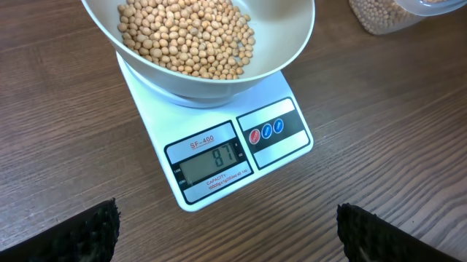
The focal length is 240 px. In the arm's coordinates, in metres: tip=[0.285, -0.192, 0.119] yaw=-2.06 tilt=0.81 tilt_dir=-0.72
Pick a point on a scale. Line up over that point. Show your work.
Scale: pixel (157, 124)
Where the gripper would land: (199, 212)
Gap right in the image ≈ -0.042 m
Gap up in the image ≈ 0.073 m
Image right, in the arm's axes = (cos(yaw), sin(yaw)) = (cos(-2.06), sin(-2.06)) = (-0.470, -0.883)
Image up, in the arm's axes = (-sin(yaw), cos(yaw)) = (0.883, -0.470)
Move = gap right · image right + gap up · image up = -0.042 · (-0.470, -0.883) + 0.073 · (0.883, -0.470) = (0.084, 0.003) m
Goal = tip + move = (0.285, -0.192) + (0.084, 0.003) = (0.369, -0.189) m
Distance to move = √(0.084² + 0.003²) = 0.084 m
Lined up before the move (within 0.02 m)? 0.084 ≥ 0.02, so no
